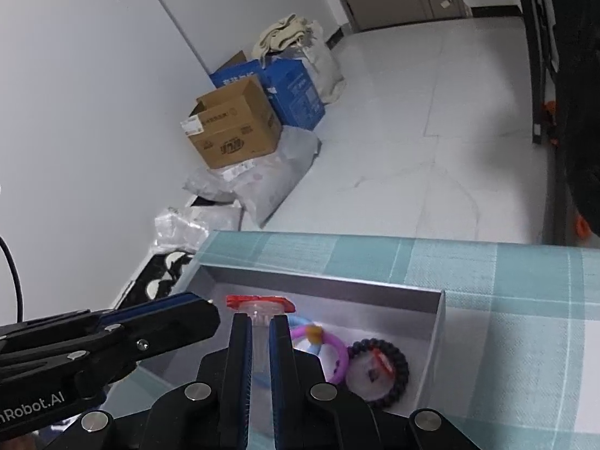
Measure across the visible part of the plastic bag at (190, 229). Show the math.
Actual span ≈ 27.6 cm
Endpoints: (155, 230), (239, 228)
Apparent span = √((239 - 155)² + (230 - 228)²) = 84 px
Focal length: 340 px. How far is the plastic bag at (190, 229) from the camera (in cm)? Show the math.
Distance from the camera = focal length · actual span / apparent span = 340 · 27.6 / 84 = 111.7 cm
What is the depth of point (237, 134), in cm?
104.1
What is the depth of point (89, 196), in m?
0.914
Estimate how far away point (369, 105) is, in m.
1.258
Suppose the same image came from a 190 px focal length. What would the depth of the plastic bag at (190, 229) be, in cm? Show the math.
Distance from the camera = focal length · actual span / apparent span = 190 · 27.6 / 84 = 62.4 cm
